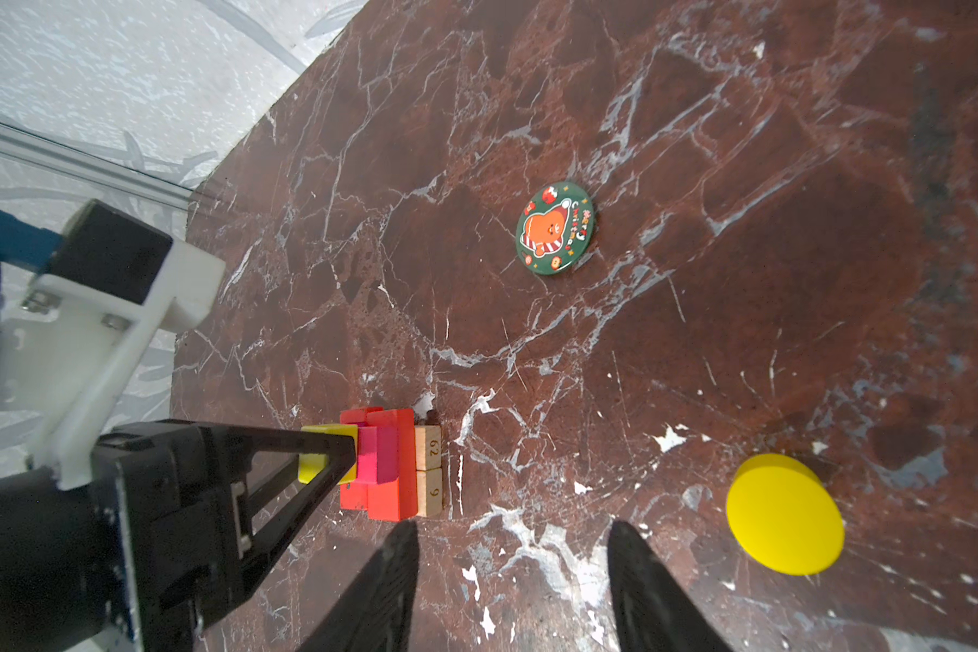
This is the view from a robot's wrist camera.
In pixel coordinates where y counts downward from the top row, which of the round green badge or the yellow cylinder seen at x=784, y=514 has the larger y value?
the yellow cylinder

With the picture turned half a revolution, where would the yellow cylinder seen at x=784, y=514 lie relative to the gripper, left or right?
left

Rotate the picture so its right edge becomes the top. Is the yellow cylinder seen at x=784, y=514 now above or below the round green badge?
above

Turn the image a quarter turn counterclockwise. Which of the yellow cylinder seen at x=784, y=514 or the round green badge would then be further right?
the yellow cylinder

